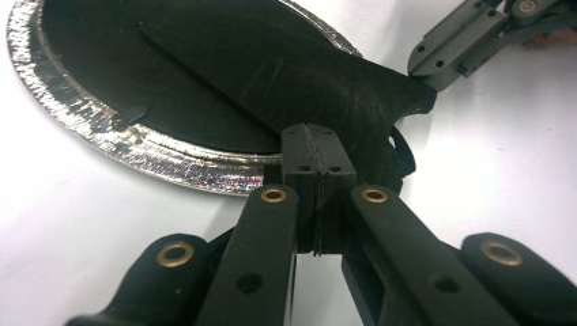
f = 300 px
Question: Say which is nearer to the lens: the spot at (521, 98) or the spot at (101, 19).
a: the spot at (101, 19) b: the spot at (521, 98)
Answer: a: the spot at (101, 19)

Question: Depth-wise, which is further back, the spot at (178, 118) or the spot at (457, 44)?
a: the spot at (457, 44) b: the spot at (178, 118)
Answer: a: the spot at (457, 44)

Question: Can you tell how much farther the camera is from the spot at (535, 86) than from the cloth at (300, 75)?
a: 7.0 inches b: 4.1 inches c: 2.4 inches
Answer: c: 2.4 inches

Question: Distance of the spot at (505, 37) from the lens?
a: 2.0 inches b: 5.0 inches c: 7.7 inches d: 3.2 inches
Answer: b: 5.0 inches

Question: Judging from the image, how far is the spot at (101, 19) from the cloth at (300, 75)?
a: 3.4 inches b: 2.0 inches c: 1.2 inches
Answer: a: 3.4 inches

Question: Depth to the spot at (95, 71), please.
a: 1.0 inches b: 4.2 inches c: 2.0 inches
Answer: b: 4.2 inches

